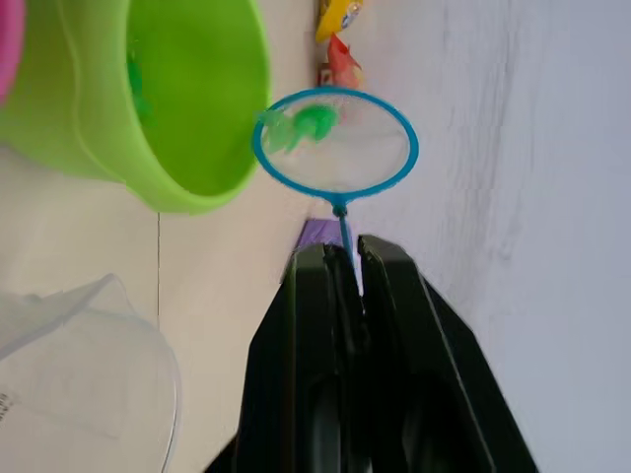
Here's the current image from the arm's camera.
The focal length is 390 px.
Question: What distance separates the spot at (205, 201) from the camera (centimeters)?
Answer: Approximately 17.2 cm.

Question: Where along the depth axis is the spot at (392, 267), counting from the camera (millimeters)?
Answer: Close to 71 mm.

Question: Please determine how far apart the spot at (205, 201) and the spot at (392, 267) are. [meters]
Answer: About 0.121 m.

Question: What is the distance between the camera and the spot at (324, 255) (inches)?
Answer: 3.1 in from the camera.

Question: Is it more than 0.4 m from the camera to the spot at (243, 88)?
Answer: nope

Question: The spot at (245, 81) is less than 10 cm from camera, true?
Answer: nope

